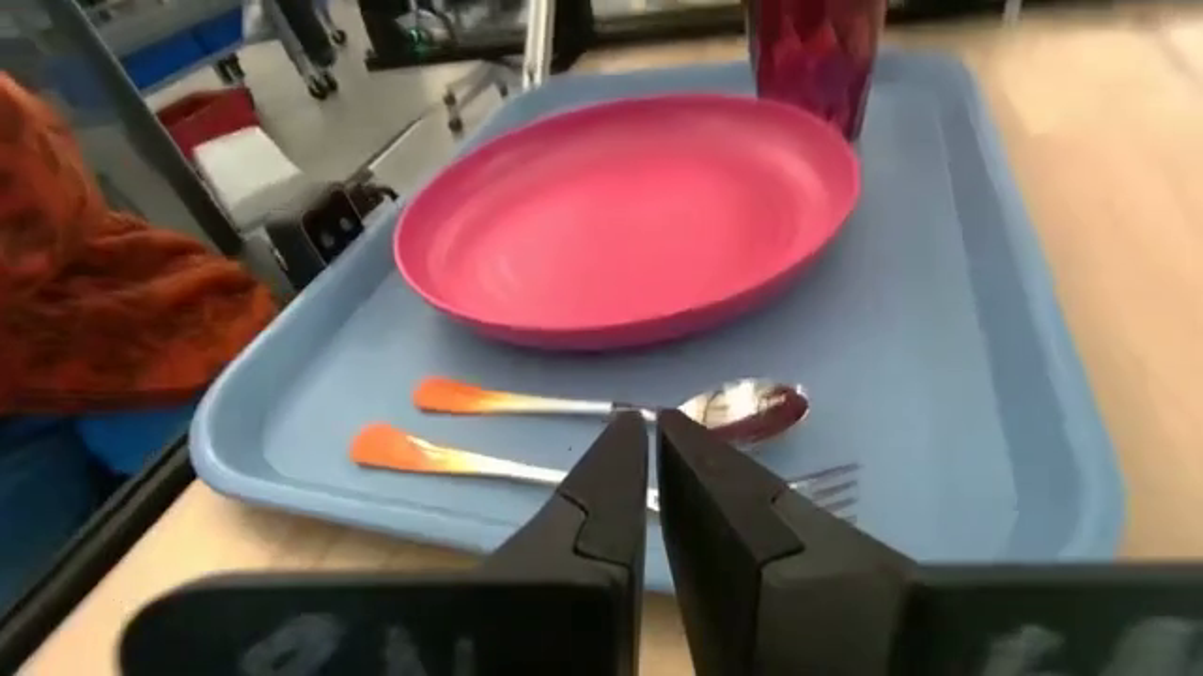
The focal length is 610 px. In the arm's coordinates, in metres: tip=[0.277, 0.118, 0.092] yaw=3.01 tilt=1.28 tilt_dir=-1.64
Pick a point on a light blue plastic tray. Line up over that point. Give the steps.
Light blue plastic tray: pixel (916, 329)
Where the gripper would land: (703, 662)
Error right in the image ~ 0.103 m
Error up in the image ~ 0.122 m
Image right, in the arm's axes = (cos(yaw), sin(yaw)) = (cos(3.01), sin(3.01)) = (-0.991, 0.131)
Image up, in the arm's axes = (-sin(yaw), cos(yaw)) = (-0.131, -0.991)
Move = error right * image right + error up * image up = 0.103 * (-0.991, 0.131) + 0.122 * (-0.131, -0.991) = (-0.118, -0.107) m
Target = tip + move = (0.277, 0.118) + (-0.118, -0.107) = (0.159, 0.011) m
Distance to move = sqrt((-0.118)**2 + (-0.107)**2) = 0.159 m
Lined up already (within 0.02 m)? 0.159 >= 0.02, so no
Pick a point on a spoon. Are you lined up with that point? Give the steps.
Spoon: pixel (749, 410)
Where the gripper would land: (703, 662)
Error right in the image ~ 0.028 m
Error up in the image ~ 0.084 m
Image right, in the arm's axes = (cos(yaw), sin(yaw)) = (cos(3.01), sin(3.01)) = (-0.991, 0.131)
Image up, in the arm's axes = (-sin(yaw), cos(yaw)) = (-0.131, -0.991)
Move = error right * image right + error up * image up = 0.028 * (-0.991, 0.131) + 0.084 * (-0.131, -0.991) = (-0.039, -0.080) m
Target = tip + move = (0.277, 0.118) + (-0.039, -0.080) = (0.238, 0.038) m
Distance to move = sqrt((-0.039)**2 + (-0.080)**2) = 0.089 m
Lined up (within 0.02 m)? 0.089 >= 0.02, so no
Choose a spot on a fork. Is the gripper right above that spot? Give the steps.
Fork: pixel (386, 449)
Where the gripper would land: (703, 662)
Error right in the image ~ -0.116 m
Error up in the image ~ 0.091 m
Image right, in the arm's axes = (cos(yaw), sin(yaw)) = (cos(3.01), sin(3.01)) = (-0.991, 0.131)
Image up, in the arm's axes = (-sin(yaw), cos(yaw)) = (-0.131, -0.991)
Move = error right * image right + error up * image up = -0.116 * (-0.991, 0.131) + 0.091 * (-0.131, -0.991) = (0.103, -0.105) m
Target = tip + move = (0.277, 0.118) + (0.103, -0.105) = (0.380, 0.013) m
Distance to move = sqrt(0.103**2 + (-0.105)**2) = 0.147 m
Lined up (within 0.02 m)? 0.147 >= 0.02, so no
